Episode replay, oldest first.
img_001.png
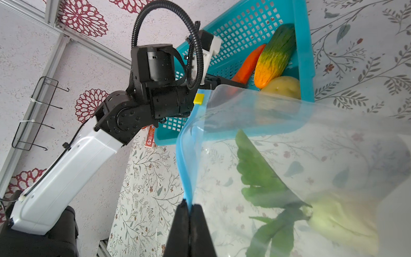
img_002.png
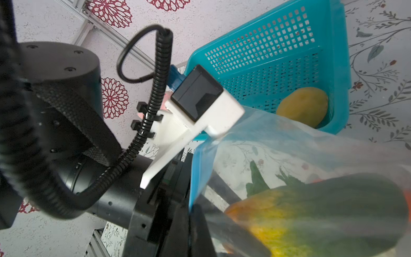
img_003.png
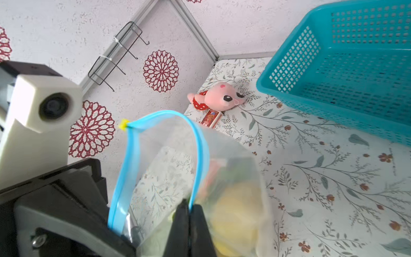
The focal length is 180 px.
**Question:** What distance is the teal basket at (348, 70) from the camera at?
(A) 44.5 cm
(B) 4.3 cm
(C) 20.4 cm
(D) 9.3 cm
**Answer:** (A)

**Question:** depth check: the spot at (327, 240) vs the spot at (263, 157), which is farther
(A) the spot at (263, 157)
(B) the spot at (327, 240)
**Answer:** (A)

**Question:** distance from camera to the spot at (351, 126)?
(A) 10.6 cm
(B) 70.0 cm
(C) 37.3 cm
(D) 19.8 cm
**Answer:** (C)

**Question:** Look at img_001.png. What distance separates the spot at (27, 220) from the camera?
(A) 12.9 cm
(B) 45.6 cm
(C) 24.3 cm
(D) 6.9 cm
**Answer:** (C)

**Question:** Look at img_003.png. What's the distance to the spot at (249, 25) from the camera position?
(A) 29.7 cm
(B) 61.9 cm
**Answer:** (B)

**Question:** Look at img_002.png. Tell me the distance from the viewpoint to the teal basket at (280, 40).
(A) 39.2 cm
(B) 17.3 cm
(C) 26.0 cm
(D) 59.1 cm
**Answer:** (A)

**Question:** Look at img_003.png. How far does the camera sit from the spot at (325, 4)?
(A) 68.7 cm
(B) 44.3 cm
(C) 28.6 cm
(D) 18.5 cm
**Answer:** (B)

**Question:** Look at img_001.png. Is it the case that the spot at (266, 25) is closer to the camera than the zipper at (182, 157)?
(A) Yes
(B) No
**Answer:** (B)

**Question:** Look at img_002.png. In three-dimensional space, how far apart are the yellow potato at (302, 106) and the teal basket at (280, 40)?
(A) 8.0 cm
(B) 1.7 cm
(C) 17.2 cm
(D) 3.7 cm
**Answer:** (C)

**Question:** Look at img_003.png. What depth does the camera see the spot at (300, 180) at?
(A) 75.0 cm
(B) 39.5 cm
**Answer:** (B)

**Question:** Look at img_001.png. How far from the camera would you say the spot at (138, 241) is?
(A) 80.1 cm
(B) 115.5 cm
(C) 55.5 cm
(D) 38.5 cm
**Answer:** (C)

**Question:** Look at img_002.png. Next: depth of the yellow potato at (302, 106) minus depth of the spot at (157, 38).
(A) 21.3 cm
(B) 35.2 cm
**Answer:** (A)

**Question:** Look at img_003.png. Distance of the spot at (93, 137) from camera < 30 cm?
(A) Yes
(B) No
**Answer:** (B)

